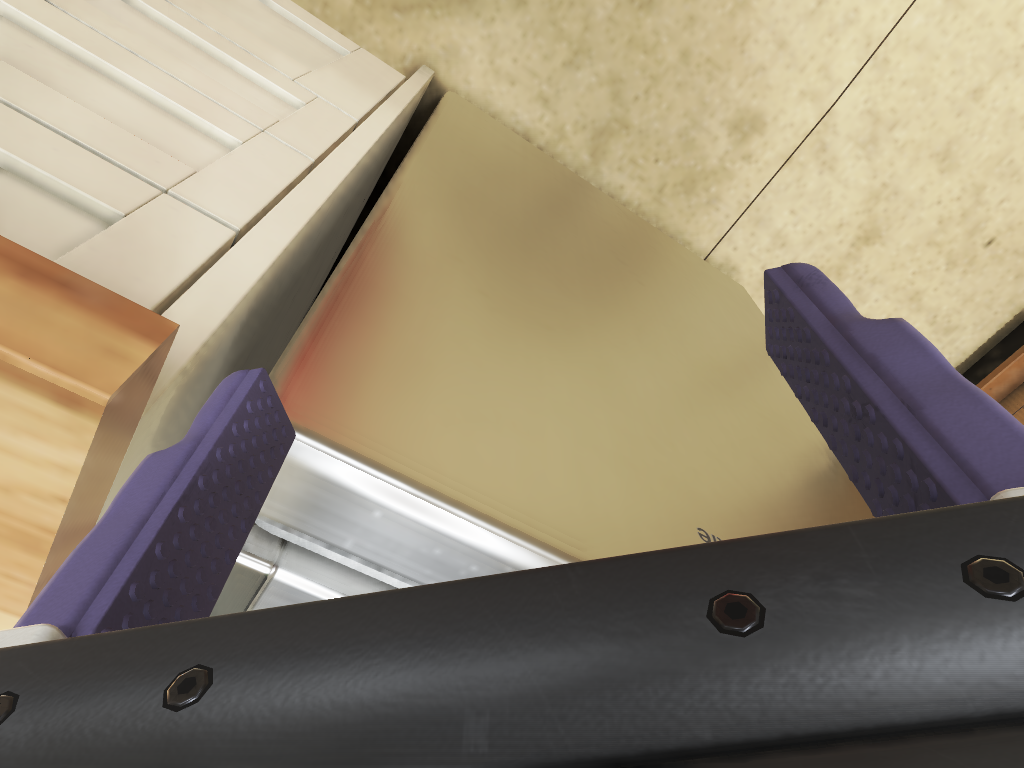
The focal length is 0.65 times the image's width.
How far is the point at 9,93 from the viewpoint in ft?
1.011

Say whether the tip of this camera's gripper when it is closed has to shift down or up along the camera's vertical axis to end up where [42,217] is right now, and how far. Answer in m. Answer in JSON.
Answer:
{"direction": "up", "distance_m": 0.061}

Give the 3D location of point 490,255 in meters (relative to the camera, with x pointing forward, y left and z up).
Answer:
(0.509, 0.016, 0.097)

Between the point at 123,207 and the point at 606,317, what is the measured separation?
36.1 cm

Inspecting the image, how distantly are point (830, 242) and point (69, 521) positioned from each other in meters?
1.123

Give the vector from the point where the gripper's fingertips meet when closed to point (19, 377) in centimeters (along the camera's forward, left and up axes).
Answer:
(0.5, 11.5, -0.4)

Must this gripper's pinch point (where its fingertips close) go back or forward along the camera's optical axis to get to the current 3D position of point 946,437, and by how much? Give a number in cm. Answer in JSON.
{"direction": "back", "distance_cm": 6.6}

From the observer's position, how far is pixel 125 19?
47.4 centimetres

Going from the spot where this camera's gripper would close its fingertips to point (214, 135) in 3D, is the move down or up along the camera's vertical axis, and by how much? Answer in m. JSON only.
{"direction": "up", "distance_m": 0.145}

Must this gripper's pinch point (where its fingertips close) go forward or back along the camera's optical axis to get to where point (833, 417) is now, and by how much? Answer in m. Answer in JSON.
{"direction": "back", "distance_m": 0.039}

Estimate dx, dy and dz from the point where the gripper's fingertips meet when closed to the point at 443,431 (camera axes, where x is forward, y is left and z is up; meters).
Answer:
(0.148, 0.031, -0.027)

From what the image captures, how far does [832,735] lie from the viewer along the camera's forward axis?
0.159 feet

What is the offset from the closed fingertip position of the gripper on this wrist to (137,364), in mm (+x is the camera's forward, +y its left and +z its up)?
(20, 96, -1)

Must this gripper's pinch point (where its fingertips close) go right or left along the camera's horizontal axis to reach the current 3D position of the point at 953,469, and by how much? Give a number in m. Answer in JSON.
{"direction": "right", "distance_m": 0.054}

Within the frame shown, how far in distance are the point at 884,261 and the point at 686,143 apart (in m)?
0.391

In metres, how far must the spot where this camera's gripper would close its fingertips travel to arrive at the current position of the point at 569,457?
0.201

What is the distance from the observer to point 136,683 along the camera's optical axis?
0.065 metres

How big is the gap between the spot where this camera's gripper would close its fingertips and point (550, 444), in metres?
0.198

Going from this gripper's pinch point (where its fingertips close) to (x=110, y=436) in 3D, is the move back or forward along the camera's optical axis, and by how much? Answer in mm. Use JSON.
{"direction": "forward", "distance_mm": 31}

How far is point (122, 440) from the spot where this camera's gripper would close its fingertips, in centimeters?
12.9
